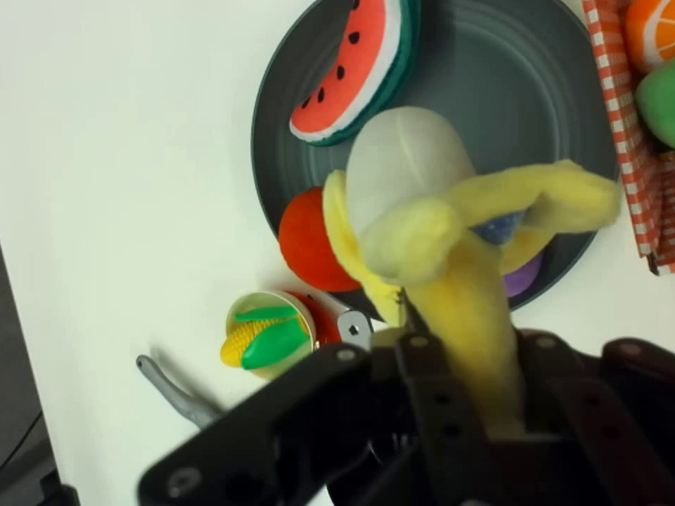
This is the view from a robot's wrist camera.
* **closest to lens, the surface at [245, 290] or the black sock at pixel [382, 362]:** no black sock in view
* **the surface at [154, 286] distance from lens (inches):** 21
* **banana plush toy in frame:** yes
